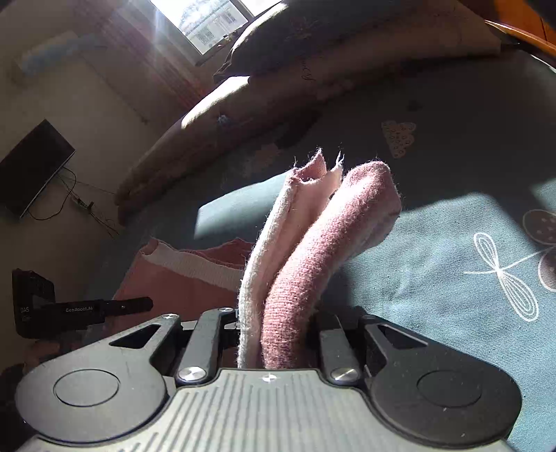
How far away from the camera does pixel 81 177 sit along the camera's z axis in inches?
65.50

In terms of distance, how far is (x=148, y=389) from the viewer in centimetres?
5.1

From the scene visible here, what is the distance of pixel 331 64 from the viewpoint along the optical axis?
1.929 feet

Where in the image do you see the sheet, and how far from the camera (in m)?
(452, 243), 0.257 m

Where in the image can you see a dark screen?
[31, 167]

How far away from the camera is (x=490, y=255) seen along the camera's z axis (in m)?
0.21

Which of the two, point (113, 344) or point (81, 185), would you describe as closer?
point (113, 344)

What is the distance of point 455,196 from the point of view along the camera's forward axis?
285mm

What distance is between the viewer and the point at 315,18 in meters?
0.49

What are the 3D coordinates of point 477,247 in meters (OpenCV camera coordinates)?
(0.244, 0.010, 0.231)

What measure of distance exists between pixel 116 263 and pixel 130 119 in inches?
72.76

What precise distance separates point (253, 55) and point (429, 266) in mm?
701

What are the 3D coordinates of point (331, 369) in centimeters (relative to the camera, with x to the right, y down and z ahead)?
(1.7, 3.6, 6.4)

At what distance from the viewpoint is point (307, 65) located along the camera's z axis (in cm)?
61.3

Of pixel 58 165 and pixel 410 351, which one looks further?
pixel 58 165

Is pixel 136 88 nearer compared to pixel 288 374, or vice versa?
pixel 288 374

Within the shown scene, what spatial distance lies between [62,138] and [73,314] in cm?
210.5

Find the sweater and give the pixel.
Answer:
[306,261]

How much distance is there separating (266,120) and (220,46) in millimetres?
1864

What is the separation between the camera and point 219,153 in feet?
3.13
